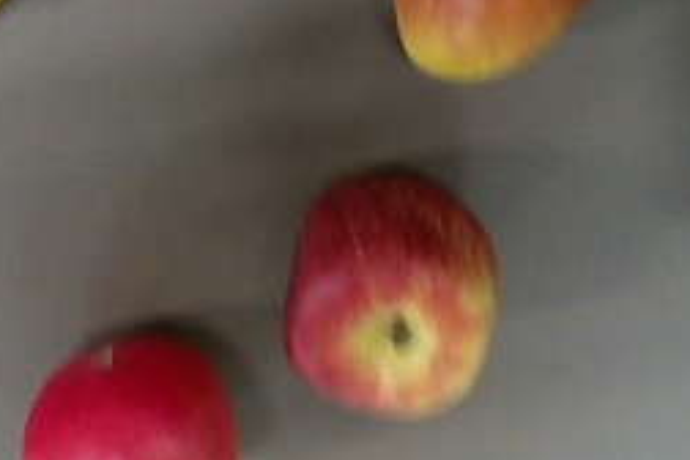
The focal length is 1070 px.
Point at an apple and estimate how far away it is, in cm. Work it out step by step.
Pixel: (392, 297)
Opposite edges: (373, 415), (413, 172)
Apparent span = sqrt((413 - 373)**2 + (415 - 172)**2) = 246 px
Physical span ~ 7.8 cm
Distance = focal length * physical span / apparent span = 1070 * 7.8 / 246 = 33.9 cm
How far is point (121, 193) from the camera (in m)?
0.366
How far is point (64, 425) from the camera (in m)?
0.357
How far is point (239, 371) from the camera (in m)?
0.404
